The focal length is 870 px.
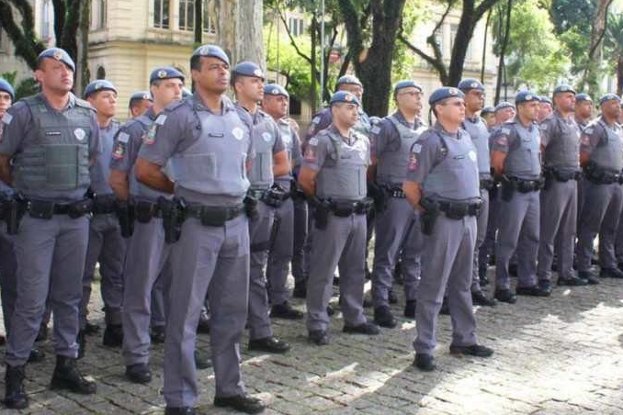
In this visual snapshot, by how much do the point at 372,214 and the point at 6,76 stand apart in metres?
21.1

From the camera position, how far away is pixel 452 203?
629cm

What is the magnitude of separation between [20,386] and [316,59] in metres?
29.2

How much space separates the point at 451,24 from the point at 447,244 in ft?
149

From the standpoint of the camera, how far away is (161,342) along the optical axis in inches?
283

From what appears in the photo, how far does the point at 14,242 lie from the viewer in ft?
19.2

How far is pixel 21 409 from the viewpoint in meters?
5.38

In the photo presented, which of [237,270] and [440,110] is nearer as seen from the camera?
[237,270]

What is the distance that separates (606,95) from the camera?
9680 mm

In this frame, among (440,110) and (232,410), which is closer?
(232,410)

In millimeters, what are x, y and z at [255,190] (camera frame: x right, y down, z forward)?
(-401, -127, 6390)

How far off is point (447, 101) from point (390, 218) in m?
1.86

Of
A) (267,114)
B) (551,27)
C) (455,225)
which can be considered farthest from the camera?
(551,27)

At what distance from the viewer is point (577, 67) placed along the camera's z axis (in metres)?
34.5

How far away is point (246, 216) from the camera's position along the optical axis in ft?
17.4

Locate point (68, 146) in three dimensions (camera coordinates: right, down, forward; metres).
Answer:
(-1.53, -0.39, 5.61)

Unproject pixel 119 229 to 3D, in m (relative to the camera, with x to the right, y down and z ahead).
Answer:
(-1.50, 0.17, 7.01)

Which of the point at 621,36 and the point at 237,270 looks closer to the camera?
the point at 237,270

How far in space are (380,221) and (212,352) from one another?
313 cm

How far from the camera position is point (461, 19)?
1783 cm

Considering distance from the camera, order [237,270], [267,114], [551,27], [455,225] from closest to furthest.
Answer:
[237,270]
[455,225]
[267,114]
[551,27]

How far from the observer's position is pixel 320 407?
5.34m

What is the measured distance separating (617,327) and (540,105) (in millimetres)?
2831
